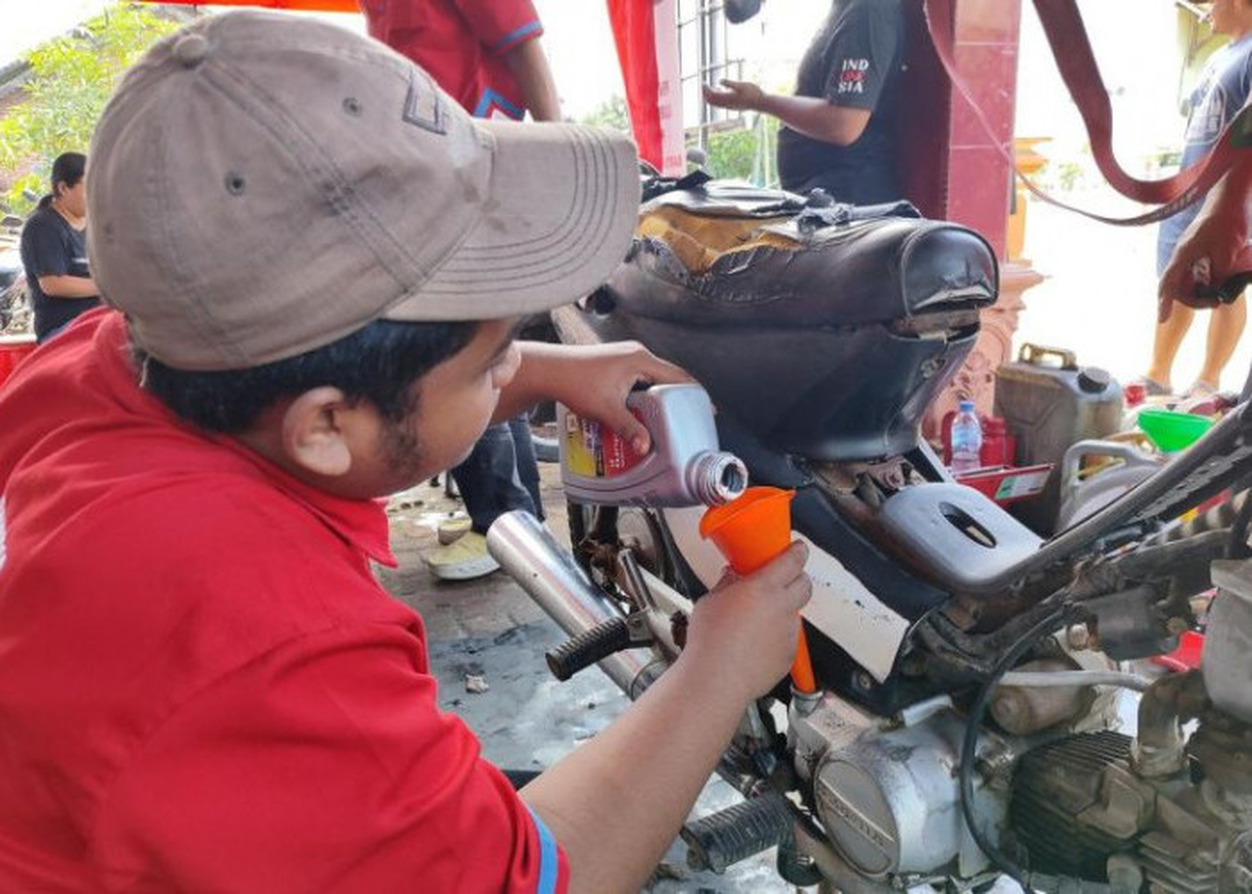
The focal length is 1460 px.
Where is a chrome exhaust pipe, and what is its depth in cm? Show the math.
Location: (564, 592)
Endpoints: (498, 519), (646, 687)
Apparent span = sqrt((646 - 498)^2 + (687 - 519)^2) = 224 px
True span ≈ 25.9 cm
Depth = focal length * true span / apparent span = 1460 * 25.9 / 224 = 168.8 cm
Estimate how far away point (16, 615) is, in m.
0.846
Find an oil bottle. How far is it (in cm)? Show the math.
Location: (664, 462)
Endpoints: (560, 456), (735, 456)
Apparent span = 735 - 560 = 175 px
True span ≈ 14.9 cm
Depth = focal length * true span / apparent span = 1460 * 14.9 / 175 = 124.3 cm
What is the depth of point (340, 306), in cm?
84.6
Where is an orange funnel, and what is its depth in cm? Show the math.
Location: (757, 548)
Endpoints: (741, 496), (811, 692)
Apparent span = sqrt((811 - 741)^2 + (692 - 496)^2) = 208 px
True span ≈ 15.9 cm
Depth = focal length * true span / apparent span = 1460 * 15.9 / 208 = 111.6 cm
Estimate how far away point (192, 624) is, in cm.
81.4
